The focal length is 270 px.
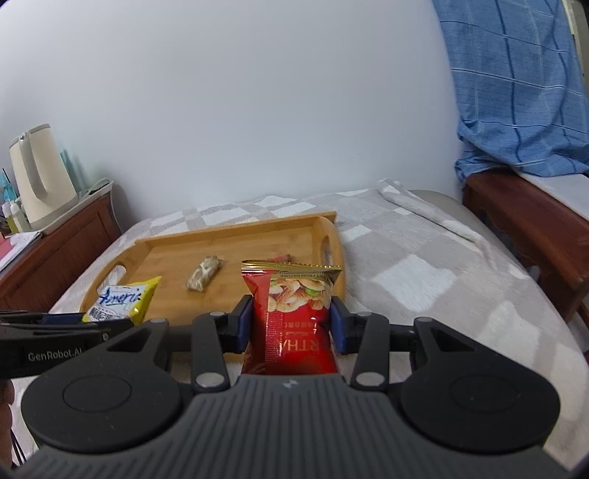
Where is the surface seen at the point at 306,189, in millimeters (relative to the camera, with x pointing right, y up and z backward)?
(34, 114, -675)

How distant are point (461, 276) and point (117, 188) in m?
0.885

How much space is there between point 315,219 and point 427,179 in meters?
0.375

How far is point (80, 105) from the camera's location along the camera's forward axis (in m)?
0.583

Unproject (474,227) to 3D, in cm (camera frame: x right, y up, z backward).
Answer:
(31.5, 1.4, -40.0)

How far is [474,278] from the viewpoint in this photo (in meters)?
0.283

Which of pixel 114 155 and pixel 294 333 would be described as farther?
pixel 114 155

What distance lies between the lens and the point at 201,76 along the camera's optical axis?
1.791ft

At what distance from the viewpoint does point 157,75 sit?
54.5cm

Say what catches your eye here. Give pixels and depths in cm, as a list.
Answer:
- red snack bag (294,313): 12.2 cm

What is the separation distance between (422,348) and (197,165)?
27.38 inches

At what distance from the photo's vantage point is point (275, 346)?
0.112m

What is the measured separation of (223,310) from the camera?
302 millimetres

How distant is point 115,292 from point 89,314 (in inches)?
1.36

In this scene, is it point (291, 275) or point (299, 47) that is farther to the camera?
point (299, 47)

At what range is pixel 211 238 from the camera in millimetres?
457

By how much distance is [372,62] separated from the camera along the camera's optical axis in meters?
0.496

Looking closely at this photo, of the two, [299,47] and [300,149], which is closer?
[299,47]
